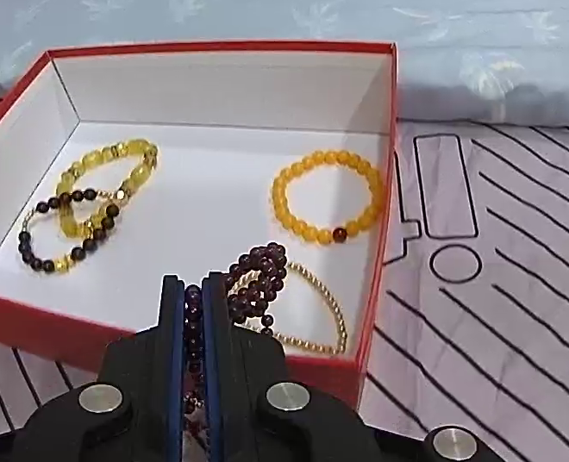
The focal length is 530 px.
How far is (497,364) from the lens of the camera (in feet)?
0.743

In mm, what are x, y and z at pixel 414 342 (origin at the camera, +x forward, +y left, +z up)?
(239, -61, -52)

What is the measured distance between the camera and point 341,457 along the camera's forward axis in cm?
7.1

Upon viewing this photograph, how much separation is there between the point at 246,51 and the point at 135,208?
0.113m

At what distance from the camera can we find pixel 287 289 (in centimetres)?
26.5

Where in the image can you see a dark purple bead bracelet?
[257,283]

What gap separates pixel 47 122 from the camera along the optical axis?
33.2 centimetres

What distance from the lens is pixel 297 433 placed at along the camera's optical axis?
0.077 m

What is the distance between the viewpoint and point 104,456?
0.071 metres

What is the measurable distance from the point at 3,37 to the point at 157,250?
10.70 inches

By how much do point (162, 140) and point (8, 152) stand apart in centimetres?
10.2

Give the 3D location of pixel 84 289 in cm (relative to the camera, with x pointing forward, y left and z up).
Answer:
(27.6, 10.8, -3.4)

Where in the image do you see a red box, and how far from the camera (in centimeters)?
[54, 330], 20.5 centimeters

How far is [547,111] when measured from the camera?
29.5 centimetres

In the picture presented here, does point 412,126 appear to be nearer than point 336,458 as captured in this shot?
No

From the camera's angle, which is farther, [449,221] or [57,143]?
[57,143]

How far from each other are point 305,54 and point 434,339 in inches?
6.59

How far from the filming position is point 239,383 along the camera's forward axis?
0.294 feet

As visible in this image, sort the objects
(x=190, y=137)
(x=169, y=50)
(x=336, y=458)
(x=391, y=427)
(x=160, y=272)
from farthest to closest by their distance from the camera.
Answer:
(x=190, y=137) → (x=169, y=50) → (x=160, y=272) → (x=391, y=427) → (x=336, y=458)
